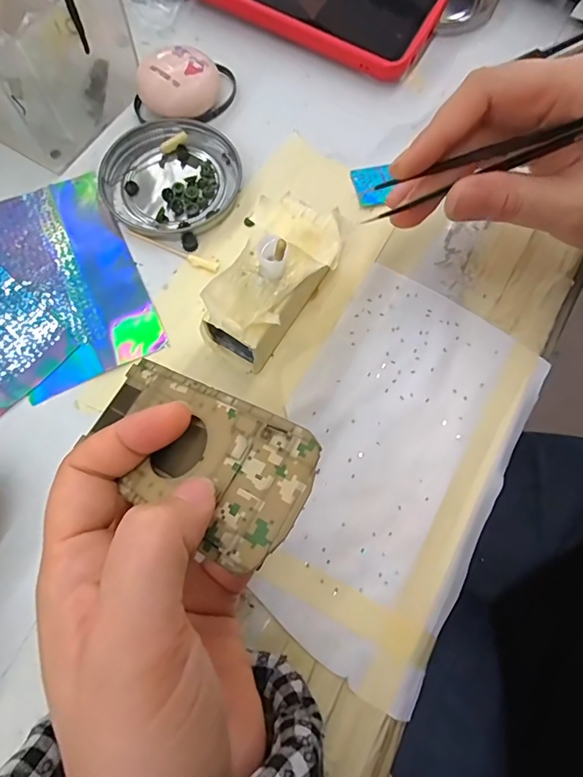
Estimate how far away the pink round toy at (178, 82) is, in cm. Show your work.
Endpoints: (137, 82), (220, 82)
Physical size ≈ 5.0 cm
Size in the image = 220 - 137 = 83 px
Focal length ≈ 470 px
Depth = focal length * physical size / size in the image = 470 * 5.0 / 83 = 28.3 cm
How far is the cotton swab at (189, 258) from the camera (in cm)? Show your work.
Endpoints: (127, 231), (219, 263)
Physical size ≈ 5.4 cm
Size in the image = sqrt((219 - 127)^2 + (263 - 231)^2) = 97 px
Depth = focal length * physical size / size in the image = 470 * 5.4 / 97 = 26.2 cm
